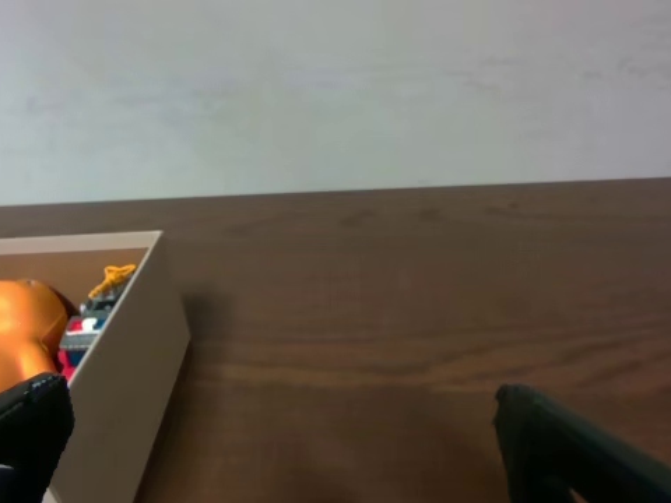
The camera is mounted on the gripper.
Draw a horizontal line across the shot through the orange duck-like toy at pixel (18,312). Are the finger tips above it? No.
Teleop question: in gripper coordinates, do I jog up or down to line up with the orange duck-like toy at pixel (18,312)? Down.
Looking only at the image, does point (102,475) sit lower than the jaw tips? Yes.
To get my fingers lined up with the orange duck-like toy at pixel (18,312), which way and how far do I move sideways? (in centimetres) 18.7 cm to the left.
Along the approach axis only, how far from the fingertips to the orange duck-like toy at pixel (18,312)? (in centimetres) 20.0 cm.
